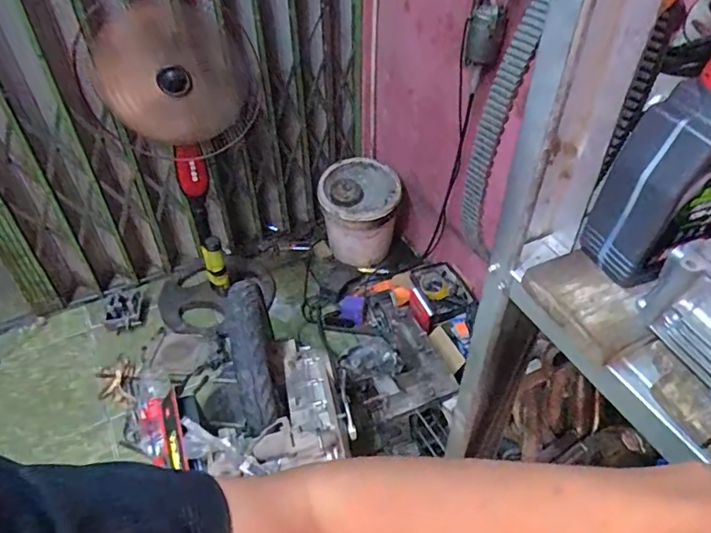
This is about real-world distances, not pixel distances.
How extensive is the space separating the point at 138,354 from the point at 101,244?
45.5 cm

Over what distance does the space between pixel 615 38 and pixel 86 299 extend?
1.859 metres

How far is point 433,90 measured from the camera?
1.637 metres

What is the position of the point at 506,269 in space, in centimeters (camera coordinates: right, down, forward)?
(14.4, 0.3, 47.3)

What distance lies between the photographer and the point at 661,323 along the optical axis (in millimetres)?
385

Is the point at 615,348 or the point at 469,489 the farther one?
the point at 615,348

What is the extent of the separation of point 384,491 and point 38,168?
177.6 cm

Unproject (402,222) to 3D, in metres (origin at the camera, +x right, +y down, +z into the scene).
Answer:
(0.175, -0.161, 1.868)

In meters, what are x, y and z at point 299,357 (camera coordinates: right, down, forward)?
(-0.142, 0.233, 1.313)

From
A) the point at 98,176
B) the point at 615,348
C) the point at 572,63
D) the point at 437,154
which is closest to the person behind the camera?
the point at 572,63

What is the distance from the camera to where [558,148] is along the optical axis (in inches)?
17.01

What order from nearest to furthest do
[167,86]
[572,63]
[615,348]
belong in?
[572,63] < [615,348] < [167,86]

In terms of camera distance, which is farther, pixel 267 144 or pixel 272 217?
pixel 272 217

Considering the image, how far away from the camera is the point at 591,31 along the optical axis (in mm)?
388

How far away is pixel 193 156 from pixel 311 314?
2.324 ft

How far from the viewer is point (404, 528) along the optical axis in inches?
11.31

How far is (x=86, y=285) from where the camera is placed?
1911 mm

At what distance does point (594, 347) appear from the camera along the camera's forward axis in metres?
0.392

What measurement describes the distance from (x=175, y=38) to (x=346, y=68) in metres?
0.607

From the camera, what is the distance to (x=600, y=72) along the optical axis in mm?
393

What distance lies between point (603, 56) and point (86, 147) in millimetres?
1656

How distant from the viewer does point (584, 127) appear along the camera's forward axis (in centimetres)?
42.5

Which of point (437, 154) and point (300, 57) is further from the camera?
point (437, 154)
